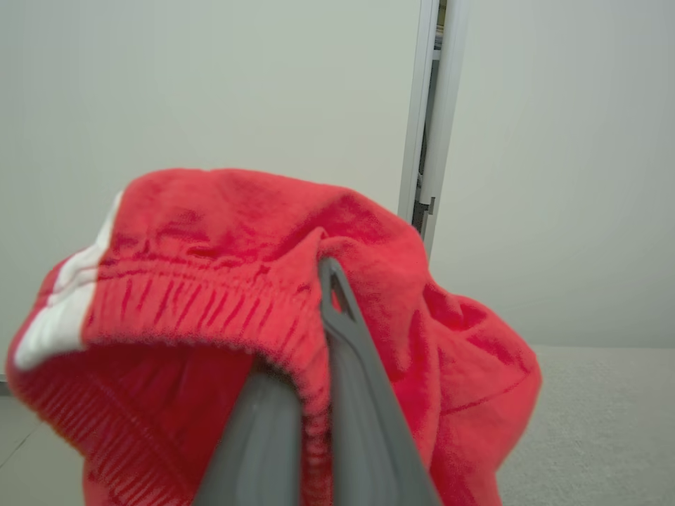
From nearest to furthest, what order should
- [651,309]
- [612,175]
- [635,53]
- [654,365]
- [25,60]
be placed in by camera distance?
[654,365]
[25,60]
[635,53]
[612,175]
[651,309]

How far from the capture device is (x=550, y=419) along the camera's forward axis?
33.7 centimetres

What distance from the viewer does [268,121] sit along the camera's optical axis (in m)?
0.586

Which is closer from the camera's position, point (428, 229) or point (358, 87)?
point (358, 87)

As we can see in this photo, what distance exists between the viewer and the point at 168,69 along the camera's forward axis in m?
0.542

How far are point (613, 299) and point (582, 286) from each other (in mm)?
89

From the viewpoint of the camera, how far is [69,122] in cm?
55.4

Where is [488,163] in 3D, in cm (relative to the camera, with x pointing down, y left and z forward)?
(-16.4, -27.4, 64.0)

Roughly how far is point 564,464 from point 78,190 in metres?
0.783

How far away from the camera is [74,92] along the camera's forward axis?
1.766 ft

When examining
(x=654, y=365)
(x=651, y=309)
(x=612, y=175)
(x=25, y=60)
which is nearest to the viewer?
(x=654, y=365)

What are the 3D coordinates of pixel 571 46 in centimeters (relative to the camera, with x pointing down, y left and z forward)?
(-34.5, -39.0, 57.3)

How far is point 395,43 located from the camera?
56.0 centimetres

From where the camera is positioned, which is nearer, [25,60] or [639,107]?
[25,60]

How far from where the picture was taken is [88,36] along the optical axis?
51.3 centimetres

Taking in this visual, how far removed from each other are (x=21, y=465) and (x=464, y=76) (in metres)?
1.082

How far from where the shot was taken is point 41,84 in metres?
0.529

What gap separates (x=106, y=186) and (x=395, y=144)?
20.71 inches

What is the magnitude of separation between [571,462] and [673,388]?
0.669 feet

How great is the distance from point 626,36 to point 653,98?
0.125m

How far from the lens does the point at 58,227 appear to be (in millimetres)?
613

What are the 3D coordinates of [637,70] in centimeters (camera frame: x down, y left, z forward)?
(-31.6, -51.9, 59.3)

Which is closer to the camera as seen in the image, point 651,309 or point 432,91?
point 432,91
